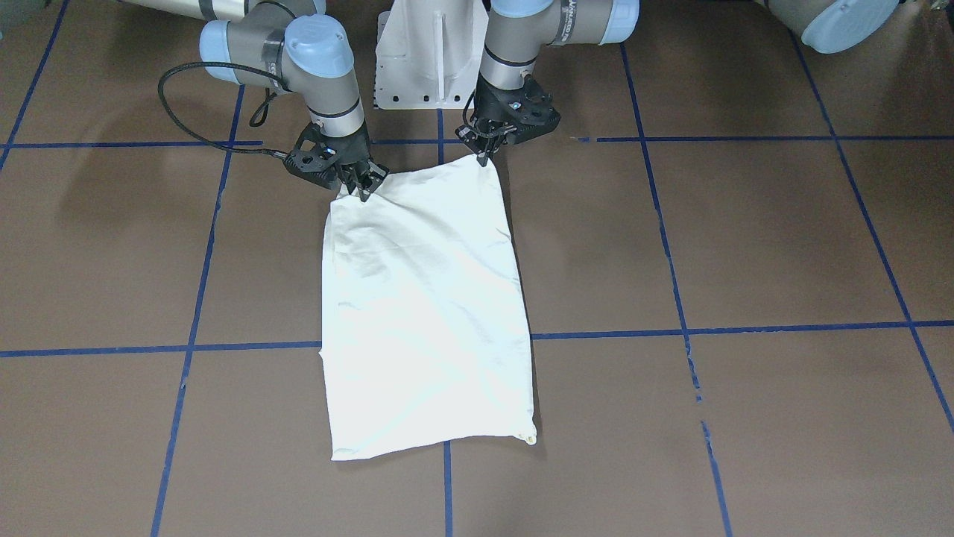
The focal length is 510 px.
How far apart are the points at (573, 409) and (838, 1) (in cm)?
68.7
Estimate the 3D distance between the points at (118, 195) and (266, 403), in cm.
48.5
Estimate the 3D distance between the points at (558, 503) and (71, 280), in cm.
85.3
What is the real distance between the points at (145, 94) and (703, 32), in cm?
117.7
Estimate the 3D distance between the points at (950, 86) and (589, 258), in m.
0.947
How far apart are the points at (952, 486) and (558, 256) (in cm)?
68.3
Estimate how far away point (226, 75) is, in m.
0.676
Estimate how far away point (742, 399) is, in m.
0.813
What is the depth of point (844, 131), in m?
1.061
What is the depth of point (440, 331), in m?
0.819
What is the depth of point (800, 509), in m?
0.750
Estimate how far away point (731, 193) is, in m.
0.979
